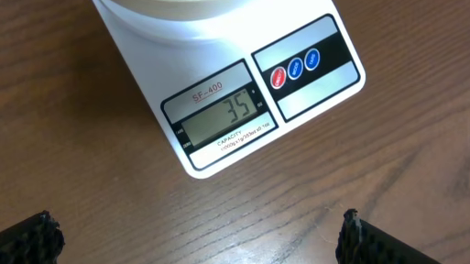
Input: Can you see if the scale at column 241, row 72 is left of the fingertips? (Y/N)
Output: N
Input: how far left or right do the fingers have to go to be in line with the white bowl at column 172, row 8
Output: 0.013 metres to the left
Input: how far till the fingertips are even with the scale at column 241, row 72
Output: 0.139 metres
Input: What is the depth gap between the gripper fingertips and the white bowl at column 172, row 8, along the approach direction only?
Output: 0.079 metres
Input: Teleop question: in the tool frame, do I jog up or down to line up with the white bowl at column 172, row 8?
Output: up
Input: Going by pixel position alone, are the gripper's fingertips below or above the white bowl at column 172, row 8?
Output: below
